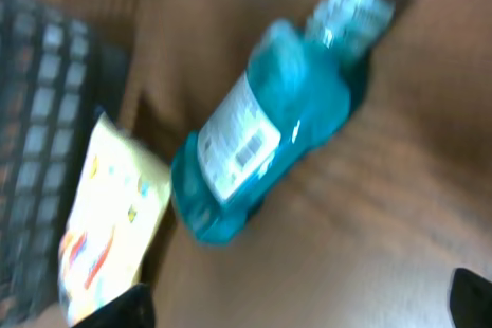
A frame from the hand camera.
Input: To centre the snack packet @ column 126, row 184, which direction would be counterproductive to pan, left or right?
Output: Right.
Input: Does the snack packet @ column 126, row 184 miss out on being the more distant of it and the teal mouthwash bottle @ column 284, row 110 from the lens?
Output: No.
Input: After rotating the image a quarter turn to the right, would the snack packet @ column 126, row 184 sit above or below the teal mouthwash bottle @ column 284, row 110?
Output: Above.
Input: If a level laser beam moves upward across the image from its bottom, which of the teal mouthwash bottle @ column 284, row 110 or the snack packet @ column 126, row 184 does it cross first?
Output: The snack packet.
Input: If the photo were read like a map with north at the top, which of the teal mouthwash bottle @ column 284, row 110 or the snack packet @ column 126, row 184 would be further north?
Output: The teal mouthwash bottle.
